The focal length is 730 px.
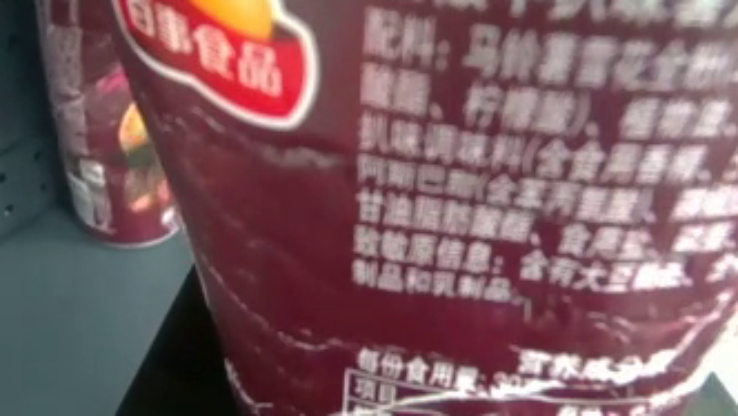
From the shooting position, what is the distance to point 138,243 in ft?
1.375

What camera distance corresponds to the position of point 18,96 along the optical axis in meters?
0.368

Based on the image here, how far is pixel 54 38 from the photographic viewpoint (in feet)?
1.063

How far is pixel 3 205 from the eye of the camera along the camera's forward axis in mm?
393

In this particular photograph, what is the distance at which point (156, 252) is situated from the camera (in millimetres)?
422

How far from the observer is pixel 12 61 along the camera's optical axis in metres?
0.353

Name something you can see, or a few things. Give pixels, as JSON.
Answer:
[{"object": "tall maroon cardboard canister", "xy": [523, 132]}]

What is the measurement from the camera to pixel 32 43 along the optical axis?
35.9 cm

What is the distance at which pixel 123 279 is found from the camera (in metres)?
0.404

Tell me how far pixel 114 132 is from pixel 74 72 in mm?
37

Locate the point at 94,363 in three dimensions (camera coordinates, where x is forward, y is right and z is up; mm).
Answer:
(362, -138, -78)

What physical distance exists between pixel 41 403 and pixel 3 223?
0.113 m

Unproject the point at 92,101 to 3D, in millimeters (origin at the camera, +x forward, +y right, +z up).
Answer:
(344, -133, 51)
